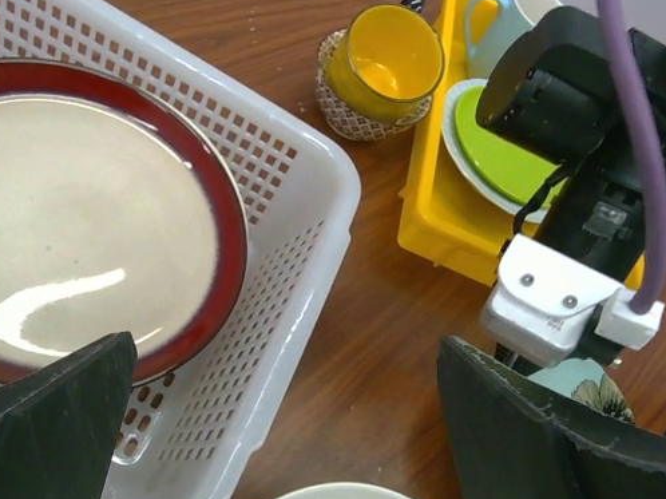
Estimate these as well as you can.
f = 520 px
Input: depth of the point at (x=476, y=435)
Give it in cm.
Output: About 11.4cm.
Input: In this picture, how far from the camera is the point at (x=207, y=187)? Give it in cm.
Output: About 34.4cm.
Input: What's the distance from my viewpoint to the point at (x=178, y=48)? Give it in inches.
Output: About 13.3in.
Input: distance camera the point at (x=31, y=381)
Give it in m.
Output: About 0.100m.
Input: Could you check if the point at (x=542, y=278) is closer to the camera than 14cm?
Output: No.
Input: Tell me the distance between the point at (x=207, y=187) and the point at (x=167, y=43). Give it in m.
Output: About 0.096m.
